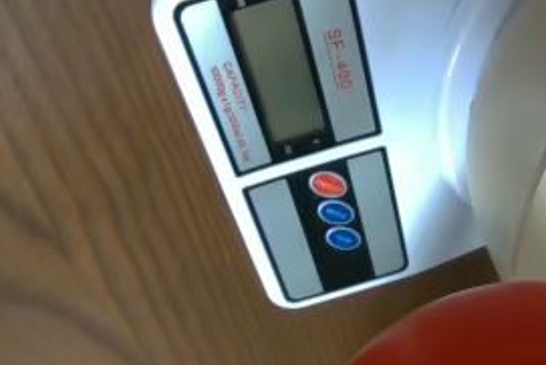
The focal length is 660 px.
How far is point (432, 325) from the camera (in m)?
0.088
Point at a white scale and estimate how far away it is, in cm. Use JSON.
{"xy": [331, 31], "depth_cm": 21.3}
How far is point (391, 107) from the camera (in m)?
0.235
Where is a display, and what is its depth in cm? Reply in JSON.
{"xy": [266, 31], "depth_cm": 20.8}
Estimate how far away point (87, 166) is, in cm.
23.7
